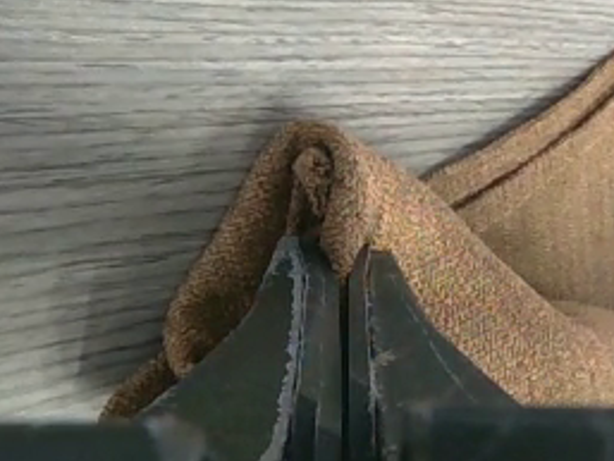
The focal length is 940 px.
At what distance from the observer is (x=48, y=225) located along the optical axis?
5.13 inches

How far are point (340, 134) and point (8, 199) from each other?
0.051m

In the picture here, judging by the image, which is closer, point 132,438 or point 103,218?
point 132,438

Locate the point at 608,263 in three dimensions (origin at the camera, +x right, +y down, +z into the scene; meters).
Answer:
(0.075, 0.008, 0.233)

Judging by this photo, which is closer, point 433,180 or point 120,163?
point 120,163

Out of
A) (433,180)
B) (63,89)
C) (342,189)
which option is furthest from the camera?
(433,180)

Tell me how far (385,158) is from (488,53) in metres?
0.029

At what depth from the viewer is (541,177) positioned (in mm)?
197

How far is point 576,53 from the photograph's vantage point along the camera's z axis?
19.2 centimetres

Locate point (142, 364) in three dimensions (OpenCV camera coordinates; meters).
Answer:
(-0.026, 0.021, 0.153)

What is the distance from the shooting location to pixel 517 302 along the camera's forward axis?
0.178 metres

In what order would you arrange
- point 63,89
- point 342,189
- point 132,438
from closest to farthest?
point 132,438 < point 63,89 < point 342,189

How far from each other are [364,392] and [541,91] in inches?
4.72

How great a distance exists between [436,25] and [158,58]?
0.180 ft

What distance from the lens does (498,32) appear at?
6.77 inches

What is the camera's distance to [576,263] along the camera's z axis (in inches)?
8.76

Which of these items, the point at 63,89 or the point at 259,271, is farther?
the point at 259,271

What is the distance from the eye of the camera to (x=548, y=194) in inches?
7.92

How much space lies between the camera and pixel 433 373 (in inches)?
3.58

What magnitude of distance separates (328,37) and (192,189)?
1.26 inches

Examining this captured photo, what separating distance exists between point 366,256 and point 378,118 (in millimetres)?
37

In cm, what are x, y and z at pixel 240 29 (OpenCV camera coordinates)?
(-1.0, -2.9, 13.5)

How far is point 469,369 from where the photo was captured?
0.304 ft
